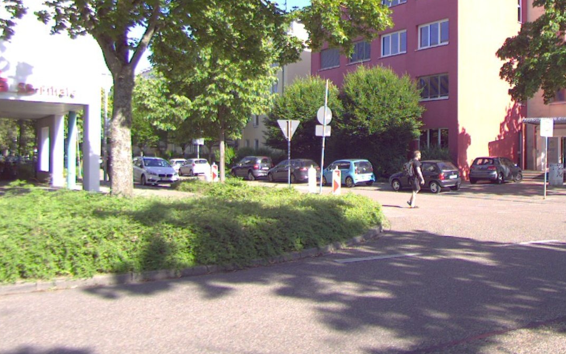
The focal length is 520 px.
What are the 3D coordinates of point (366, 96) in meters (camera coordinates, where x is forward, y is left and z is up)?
(30.43, -5.02, 4.63)

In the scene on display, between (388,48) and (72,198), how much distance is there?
103 ft

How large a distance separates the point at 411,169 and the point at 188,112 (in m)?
9.73

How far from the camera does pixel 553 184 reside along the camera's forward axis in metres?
22.3

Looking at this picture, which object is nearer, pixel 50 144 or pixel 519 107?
pixel 50 144

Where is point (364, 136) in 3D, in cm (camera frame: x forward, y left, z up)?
(3138, -509, 240)

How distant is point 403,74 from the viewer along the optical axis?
105 feet

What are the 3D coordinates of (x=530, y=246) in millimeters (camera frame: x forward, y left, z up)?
(8016, -3997, -1092)

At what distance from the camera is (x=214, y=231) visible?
7472 mm

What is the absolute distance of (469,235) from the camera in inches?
371

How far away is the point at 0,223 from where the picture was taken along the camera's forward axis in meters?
6.95

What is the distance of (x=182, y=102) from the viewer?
21.6m

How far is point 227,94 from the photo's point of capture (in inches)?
794

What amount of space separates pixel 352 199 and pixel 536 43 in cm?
1595

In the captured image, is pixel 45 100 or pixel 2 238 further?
pixel 45 100

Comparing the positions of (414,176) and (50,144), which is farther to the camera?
(50,144)

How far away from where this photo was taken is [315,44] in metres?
11.7

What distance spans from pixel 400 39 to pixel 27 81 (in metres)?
27.9

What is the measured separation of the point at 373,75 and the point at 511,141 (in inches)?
450

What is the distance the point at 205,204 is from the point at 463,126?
87.2 ft

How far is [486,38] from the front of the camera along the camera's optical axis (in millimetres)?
32599

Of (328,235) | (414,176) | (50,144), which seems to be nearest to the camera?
(328,235)

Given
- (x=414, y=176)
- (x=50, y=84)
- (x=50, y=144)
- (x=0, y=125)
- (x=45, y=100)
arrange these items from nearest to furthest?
1. (x=414, y=176)
2. (x=50, y=84)
3. (x=45, y=100)
4. (x=50, y=144)
5. (x=0, y=125)
